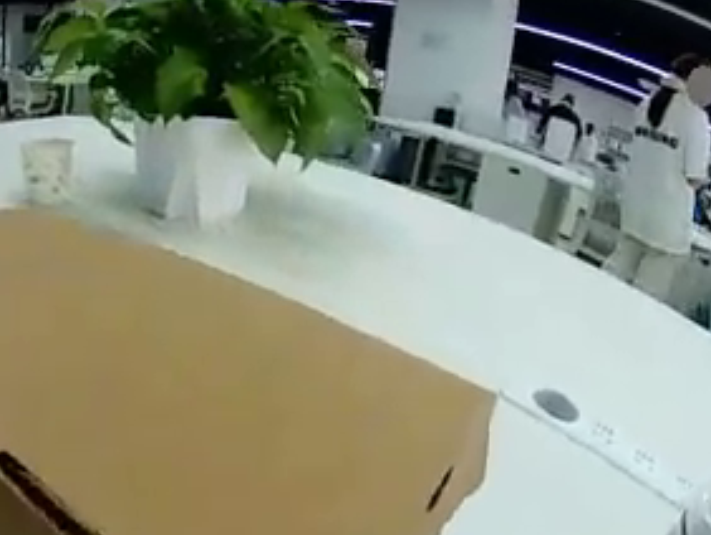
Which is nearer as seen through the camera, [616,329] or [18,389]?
[18,389]

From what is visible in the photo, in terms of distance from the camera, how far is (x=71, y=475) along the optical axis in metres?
0.089

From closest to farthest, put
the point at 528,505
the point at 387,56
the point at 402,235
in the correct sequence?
the point at 528,505 < the point at 402,235 < the point at 387,56

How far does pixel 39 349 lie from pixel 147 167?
20.10 inches

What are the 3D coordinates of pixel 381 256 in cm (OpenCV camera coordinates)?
(3.1, -1.4, 62.8)

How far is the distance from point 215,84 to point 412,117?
5209 mm

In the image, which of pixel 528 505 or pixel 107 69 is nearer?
pixel 528 505

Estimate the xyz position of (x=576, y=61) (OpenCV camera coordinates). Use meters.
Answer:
(2.893, -2.649, 5.984)

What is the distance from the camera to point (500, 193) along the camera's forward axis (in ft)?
10.108

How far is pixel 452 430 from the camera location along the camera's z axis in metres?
0.147

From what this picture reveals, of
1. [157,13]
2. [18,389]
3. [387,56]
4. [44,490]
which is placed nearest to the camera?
[44,490]

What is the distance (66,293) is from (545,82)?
22.876 ft

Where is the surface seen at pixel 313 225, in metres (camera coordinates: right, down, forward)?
(-0.052, -0.053, 0.686)

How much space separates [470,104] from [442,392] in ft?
18.258

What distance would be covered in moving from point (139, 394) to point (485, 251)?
2.299 feet

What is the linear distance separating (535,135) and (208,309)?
5.783 m

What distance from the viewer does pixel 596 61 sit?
587.6 centimetres

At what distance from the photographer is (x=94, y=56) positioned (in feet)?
1.676

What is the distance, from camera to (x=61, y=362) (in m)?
0.126

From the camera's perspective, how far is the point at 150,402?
0.120m

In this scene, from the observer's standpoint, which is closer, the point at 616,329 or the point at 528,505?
the point at 528,505

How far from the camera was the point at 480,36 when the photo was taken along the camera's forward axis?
16.898 ft

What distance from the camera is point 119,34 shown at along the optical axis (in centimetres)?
50.8
